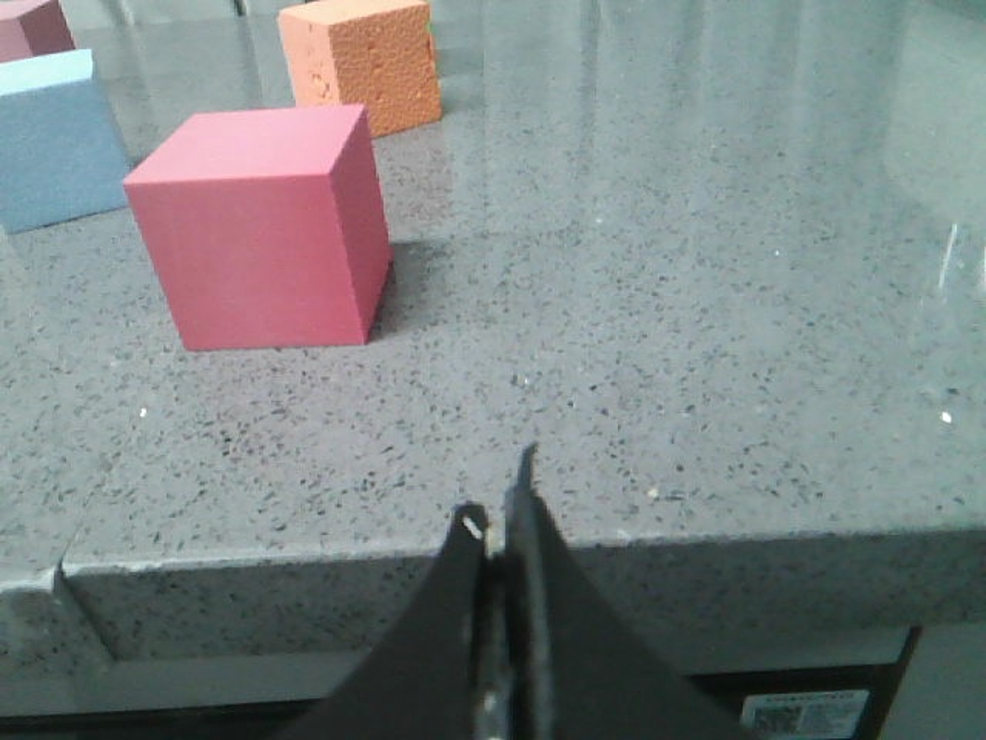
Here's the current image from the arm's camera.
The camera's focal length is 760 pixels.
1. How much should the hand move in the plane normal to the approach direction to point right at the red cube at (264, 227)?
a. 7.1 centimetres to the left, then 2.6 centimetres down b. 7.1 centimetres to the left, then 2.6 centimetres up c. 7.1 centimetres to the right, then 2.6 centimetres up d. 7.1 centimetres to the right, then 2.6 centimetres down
b.
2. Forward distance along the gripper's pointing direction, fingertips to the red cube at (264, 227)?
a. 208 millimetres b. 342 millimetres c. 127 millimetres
c.
